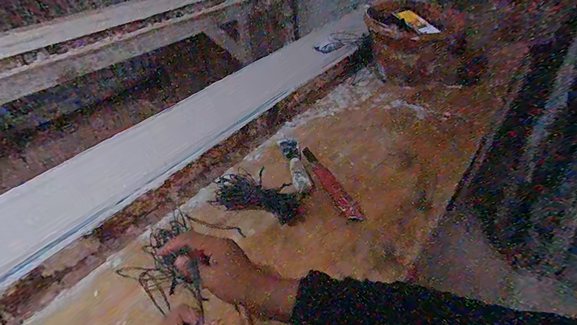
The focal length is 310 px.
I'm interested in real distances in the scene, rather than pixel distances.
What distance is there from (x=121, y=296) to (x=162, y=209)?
151mm

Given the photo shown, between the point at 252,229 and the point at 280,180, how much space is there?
0.114 m

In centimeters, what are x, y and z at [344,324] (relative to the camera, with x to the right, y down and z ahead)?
(6.9, 19.9, 38.0)

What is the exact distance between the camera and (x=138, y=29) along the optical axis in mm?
1163

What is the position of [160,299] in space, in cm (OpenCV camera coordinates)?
(-17.5, 18.7, 42.4)

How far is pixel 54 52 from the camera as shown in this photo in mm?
1114

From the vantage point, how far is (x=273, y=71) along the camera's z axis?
0.699 metres

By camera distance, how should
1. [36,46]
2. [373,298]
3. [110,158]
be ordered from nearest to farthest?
[373,298]
[110,158]
[36,46]

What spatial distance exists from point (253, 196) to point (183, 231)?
126 mm

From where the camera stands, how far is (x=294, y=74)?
0.707 metres

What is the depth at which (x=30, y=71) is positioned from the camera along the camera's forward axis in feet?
3.502

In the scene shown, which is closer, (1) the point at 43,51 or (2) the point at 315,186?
(2) the point at 315,186

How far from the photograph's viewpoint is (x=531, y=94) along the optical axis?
281 mm

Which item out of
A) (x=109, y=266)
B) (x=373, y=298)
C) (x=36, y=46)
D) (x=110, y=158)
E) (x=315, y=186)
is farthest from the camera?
(x=36, y=46)

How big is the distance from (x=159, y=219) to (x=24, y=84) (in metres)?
0.938

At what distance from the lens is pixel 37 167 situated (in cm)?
110.8

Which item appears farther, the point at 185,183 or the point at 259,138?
the point at 259,138

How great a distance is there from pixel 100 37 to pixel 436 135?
47.82 inches

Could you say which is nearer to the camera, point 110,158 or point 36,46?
point 110,158

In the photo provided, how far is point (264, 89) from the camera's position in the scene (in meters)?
0.715

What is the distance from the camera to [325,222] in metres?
0.504

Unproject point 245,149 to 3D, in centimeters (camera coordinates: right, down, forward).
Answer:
(-9.3, -2.9, 67.1)

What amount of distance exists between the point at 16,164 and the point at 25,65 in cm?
34.4
